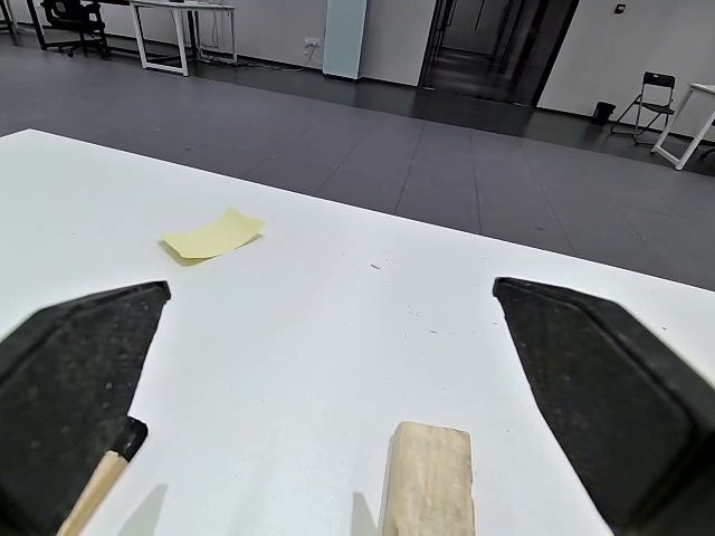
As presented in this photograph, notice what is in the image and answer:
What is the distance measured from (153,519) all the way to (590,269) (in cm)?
44.2

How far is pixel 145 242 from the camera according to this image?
320 mm

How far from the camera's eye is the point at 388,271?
0.328 m

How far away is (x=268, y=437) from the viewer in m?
0.187

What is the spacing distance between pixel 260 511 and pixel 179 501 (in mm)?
38

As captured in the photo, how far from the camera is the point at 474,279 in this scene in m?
0.335

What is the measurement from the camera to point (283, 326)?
25.4cm

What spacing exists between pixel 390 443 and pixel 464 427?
4.9 cm

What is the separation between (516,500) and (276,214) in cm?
33.8

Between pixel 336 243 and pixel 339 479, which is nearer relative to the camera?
pixel 339 479

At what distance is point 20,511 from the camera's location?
2.01 inches

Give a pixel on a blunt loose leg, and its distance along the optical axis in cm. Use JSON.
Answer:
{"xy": [428, 475], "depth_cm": 16.6}

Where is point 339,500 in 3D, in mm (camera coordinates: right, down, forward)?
(-6, 109, 167)

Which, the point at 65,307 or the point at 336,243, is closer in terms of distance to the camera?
the point at 65,307

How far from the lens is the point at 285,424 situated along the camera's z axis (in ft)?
0.637

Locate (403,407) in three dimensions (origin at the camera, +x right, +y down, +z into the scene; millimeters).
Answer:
(33, 80, 212)

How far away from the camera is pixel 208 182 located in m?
0.440

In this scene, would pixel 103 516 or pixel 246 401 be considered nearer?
pixel 103 516
